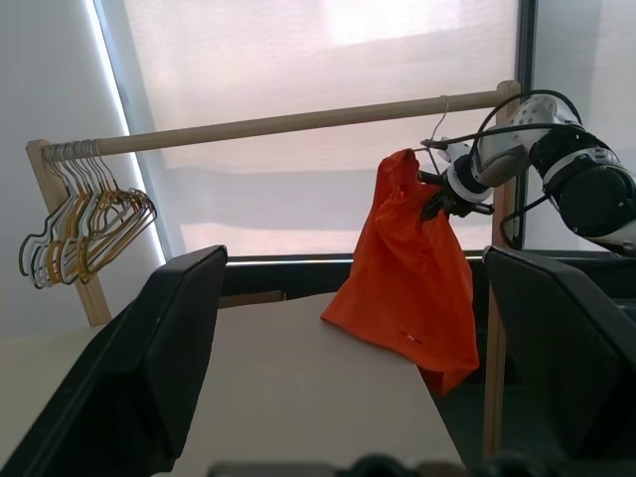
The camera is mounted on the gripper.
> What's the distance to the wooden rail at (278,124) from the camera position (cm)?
64.8 centimetres
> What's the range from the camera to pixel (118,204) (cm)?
74.2 centimetres
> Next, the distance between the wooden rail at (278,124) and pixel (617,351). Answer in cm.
63.2 centimetres
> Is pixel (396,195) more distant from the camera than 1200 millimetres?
nope
